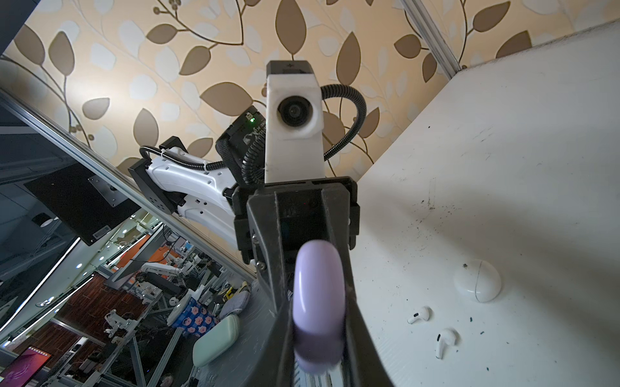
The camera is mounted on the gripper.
In a right-to-left scan of the image, is the round white case @ column 478, row 281 met after or before the midpoint? before
If the gripper must move toward the white earbuds @ column 419, row 314, should it shift left or right in the camera image? right
Should the operator aim the camera further right or left to frame the white earbuds @ column 419, row 314 in the middle? right
